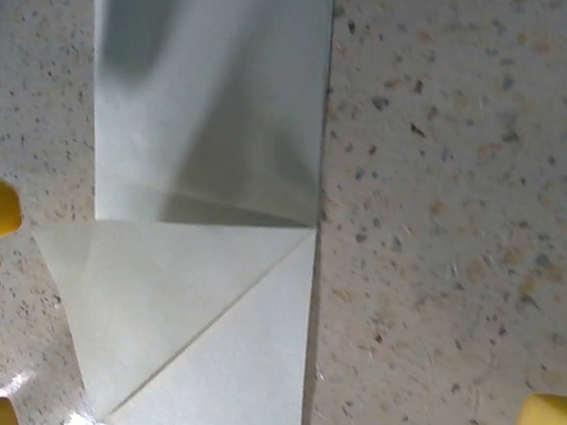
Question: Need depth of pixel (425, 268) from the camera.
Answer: 4.9 inches

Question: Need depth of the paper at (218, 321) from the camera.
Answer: 6.5 inches

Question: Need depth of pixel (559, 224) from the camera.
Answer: 4.3 inches

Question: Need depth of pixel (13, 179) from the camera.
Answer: 9.0 inches

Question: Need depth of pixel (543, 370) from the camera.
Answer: 4.4 inches

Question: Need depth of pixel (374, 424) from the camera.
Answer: 5.4 inches

